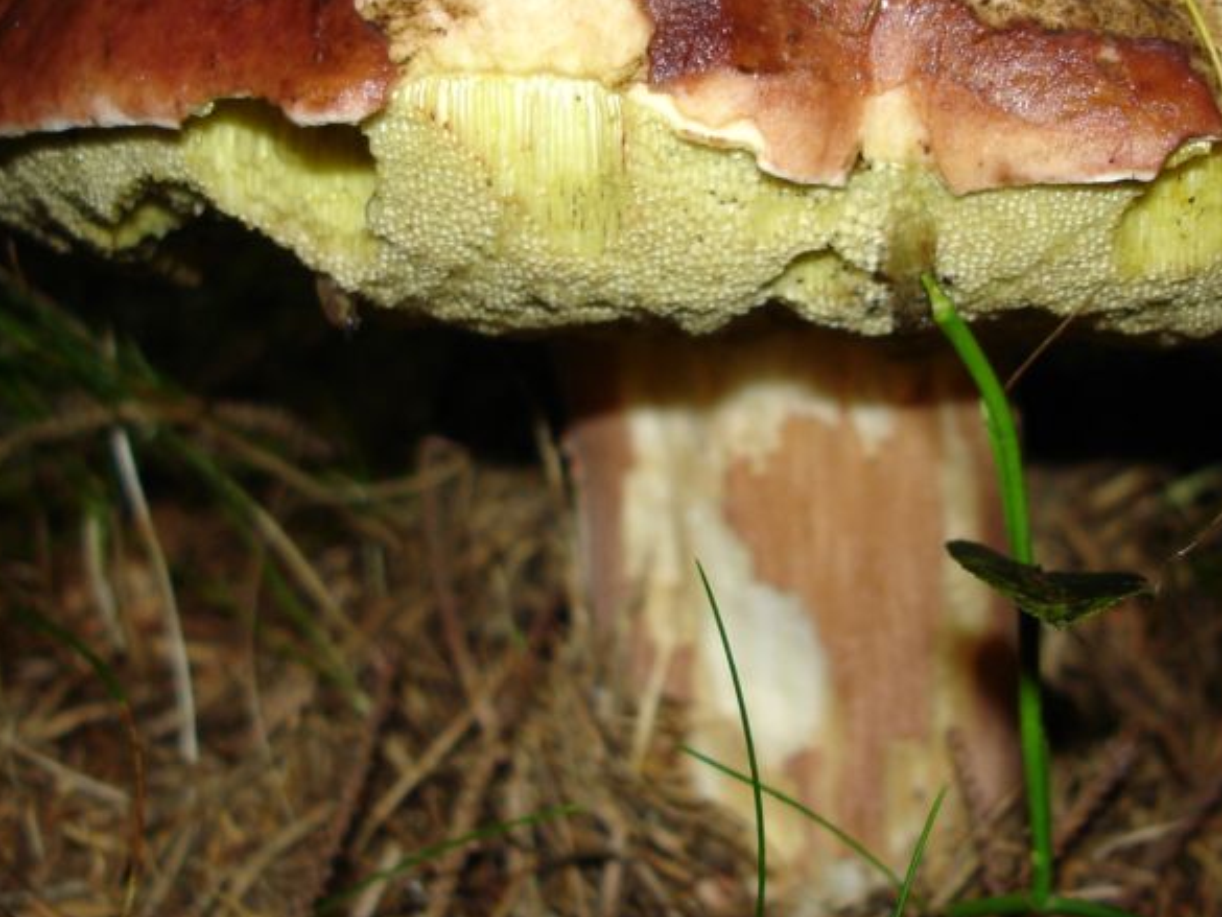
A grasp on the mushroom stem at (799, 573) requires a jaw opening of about 0.05 m.
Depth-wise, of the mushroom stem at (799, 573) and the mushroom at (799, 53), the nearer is the mushroom.
